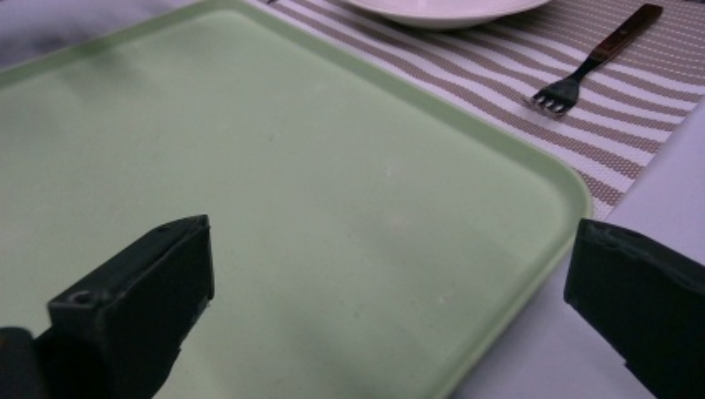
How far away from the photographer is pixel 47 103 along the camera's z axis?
270 mm

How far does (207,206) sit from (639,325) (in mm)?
186

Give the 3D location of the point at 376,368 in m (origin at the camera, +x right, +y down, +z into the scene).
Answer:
(0.009, 0.065, 0.138)

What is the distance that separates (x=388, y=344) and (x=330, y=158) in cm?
11.0

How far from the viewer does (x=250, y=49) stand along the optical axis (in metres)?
0.301

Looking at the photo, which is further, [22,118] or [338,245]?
[22,118]

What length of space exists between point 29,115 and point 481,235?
32.0 cm

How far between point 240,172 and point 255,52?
13.6cm

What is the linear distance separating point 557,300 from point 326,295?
9.7cm

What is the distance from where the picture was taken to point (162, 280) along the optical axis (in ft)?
0.222

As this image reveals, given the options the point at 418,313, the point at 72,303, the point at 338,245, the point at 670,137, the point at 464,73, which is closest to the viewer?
the point at 72,303

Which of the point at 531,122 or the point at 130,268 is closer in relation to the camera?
the point at 130,268

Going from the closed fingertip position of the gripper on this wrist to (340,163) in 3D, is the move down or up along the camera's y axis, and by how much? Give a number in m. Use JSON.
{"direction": "up", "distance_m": 0.027}

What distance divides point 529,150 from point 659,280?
14.7 centimetres

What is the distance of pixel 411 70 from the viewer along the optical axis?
0.267 m

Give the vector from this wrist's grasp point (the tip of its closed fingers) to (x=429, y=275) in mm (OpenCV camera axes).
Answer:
(26, 27, 48)

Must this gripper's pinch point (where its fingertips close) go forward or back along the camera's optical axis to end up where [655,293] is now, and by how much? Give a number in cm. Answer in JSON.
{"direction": "back", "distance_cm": 5.2}

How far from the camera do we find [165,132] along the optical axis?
240 mm

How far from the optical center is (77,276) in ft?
0.570

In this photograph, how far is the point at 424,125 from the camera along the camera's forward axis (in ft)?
0.734

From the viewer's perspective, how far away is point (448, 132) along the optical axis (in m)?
0.218

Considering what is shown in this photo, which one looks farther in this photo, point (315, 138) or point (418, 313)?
point (315, 138)

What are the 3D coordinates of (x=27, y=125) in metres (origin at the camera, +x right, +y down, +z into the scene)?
(-0.230, -0.052, 0.255)

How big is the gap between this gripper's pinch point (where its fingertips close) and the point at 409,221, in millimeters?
70

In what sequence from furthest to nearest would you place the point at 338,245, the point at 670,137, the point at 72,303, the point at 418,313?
the point at 670,137
the point at 338,245
the point at 418,313
the point at 72,303

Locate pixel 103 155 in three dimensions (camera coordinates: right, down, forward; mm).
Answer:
(-158, -28, 229)

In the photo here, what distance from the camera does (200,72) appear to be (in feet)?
0.931
